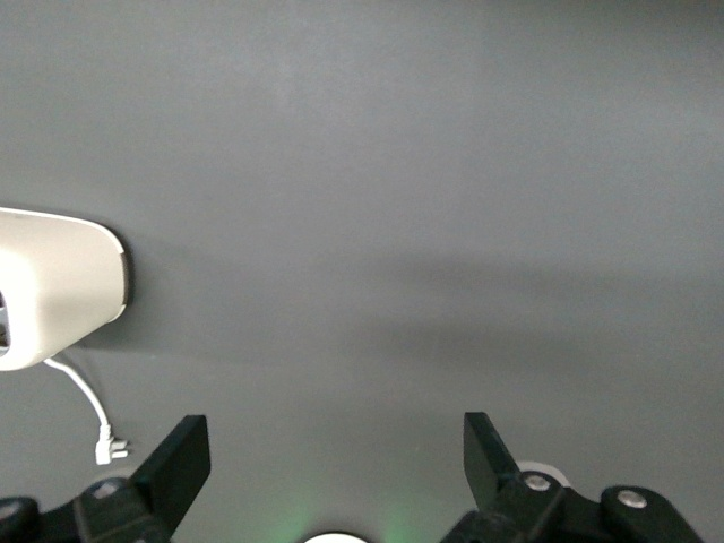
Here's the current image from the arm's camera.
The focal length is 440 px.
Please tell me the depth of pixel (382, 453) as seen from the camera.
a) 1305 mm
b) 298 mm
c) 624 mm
c
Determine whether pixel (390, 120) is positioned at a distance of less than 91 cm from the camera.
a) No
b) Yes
b
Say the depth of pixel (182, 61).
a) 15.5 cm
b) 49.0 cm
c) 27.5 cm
b
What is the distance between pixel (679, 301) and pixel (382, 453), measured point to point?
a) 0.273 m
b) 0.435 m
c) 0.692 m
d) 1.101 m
b
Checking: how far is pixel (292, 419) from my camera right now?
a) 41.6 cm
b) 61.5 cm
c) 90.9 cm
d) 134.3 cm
b
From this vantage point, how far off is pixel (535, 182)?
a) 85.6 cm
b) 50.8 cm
b
